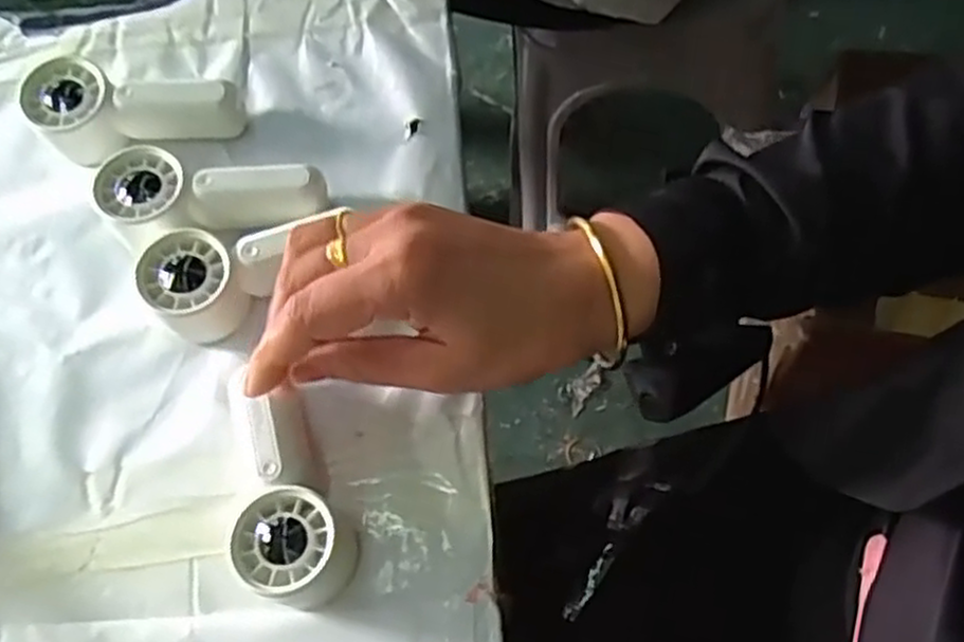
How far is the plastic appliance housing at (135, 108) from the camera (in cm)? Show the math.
Opposite edges: (18, 97), (243, 133)
True size ≈ 12.3 cm
Size in pixels = √((243 − 18)² + (133 − 97)²) = 228 px
Focal length ≈ 820 px
Depth = focal length × true size ÷ size in pixels = 820 × 12.3 ÷ 228 = 44.2 cm
